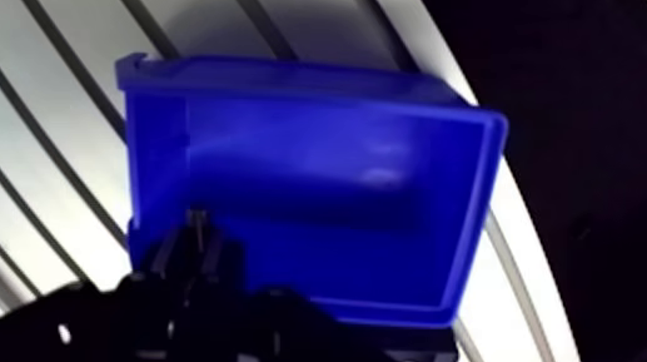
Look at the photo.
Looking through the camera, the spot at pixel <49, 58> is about 24 cm away.
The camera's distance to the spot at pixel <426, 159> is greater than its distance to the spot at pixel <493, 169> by 8 cm.
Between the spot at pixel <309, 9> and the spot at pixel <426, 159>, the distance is 10 cm.
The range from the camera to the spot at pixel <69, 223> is 28 cm.
